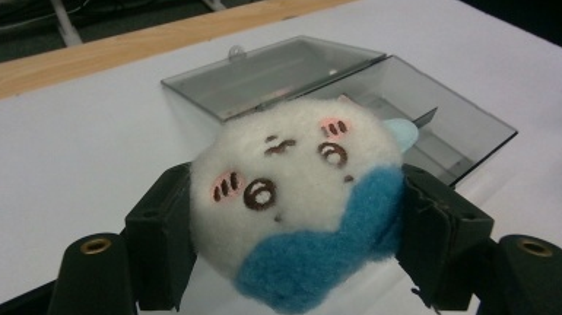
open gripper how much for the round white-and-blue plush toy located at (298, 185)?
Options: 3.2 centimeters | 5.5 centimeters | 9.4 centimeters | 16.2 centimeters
5.5 centimeters
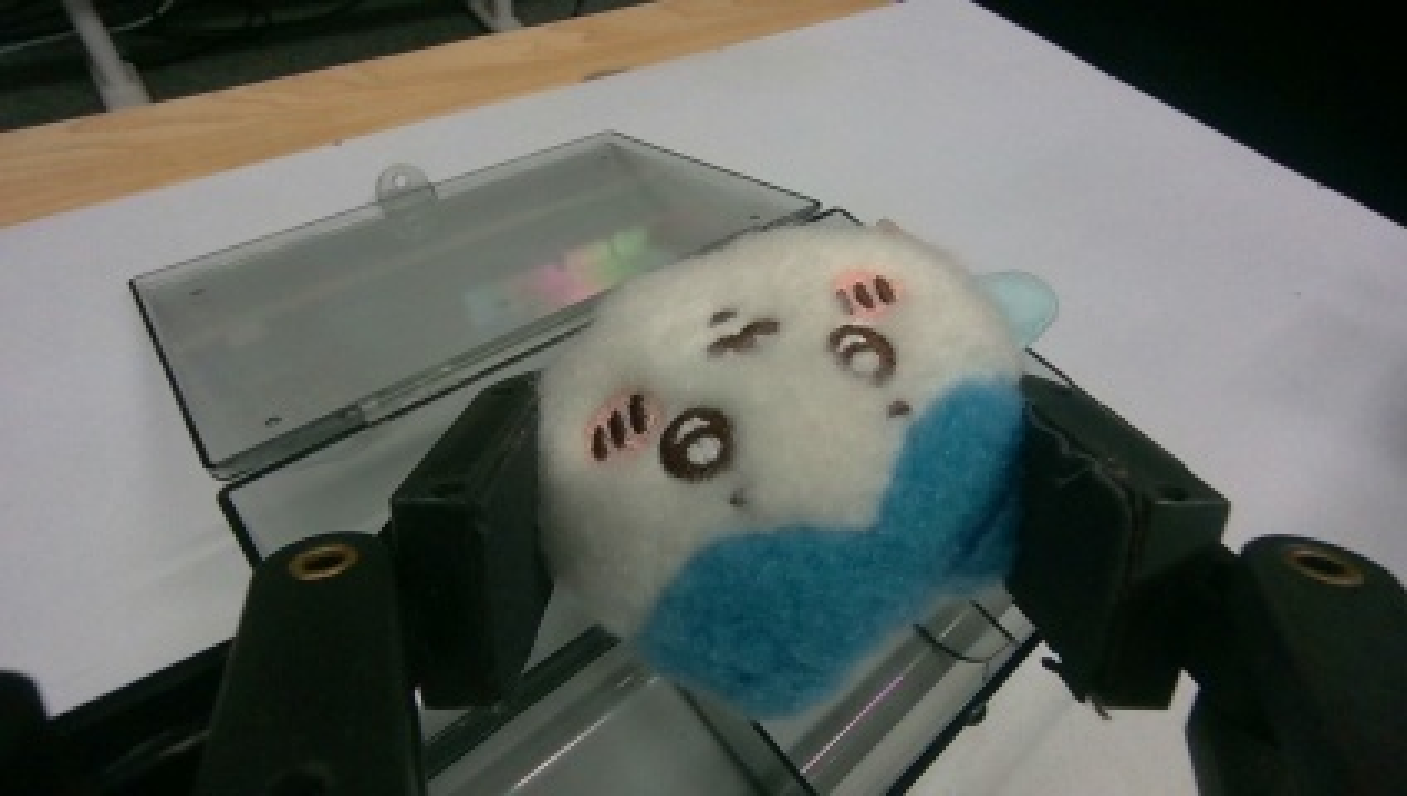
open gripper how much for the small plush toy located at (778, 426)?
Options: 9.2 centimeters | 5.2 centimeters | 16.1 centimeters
5.2 centimeters
